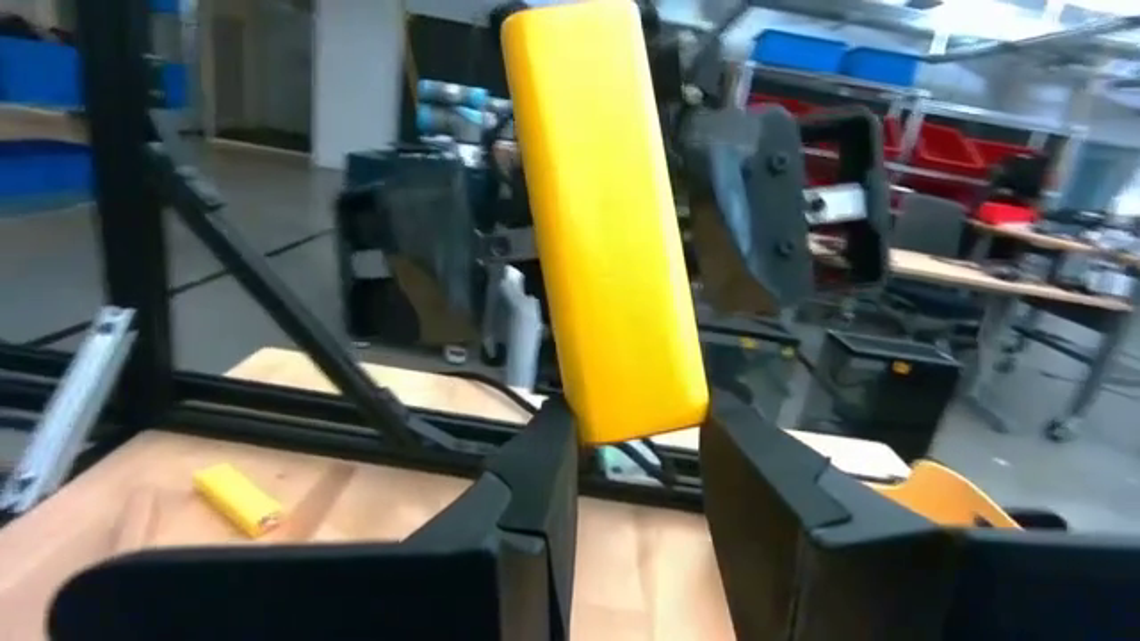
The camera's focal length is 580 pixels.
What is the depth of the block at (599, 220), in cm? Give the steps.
Real size ≈ 2.5 cm
Edges: (535, 233), (673, 207)
Size in pixels = √((673 - 535)² + (233 - 207)²) = 140 px
Distance = focal length · real size / size in pixels = 580 · 2.5 / 140 = 10.4 cm
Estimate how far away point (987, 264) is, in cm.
344.0
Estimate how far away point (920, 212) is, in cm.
348.3
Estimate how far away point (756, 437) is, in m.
0.085
